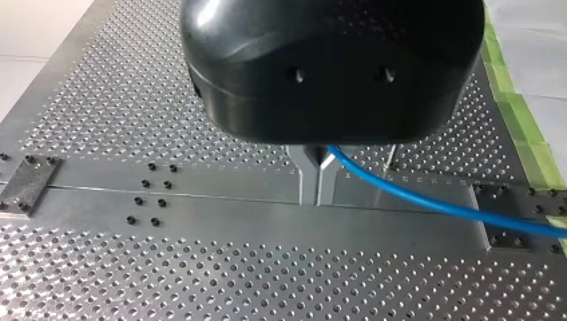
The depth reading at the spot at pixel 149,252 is 48.7 centimetres.
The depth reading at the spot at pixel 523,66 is 76.0 centimetres.
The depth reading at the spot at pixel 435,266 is 48.4 centimetres.
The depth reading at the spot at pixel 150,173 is 56.6 centimetres.
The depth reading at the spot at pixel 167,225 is 51.2 centimetres.
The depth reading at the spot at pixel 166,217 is 51.9 centimetres.
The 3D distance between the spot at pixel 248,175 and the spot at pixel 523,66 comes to 56.8 centimetres.
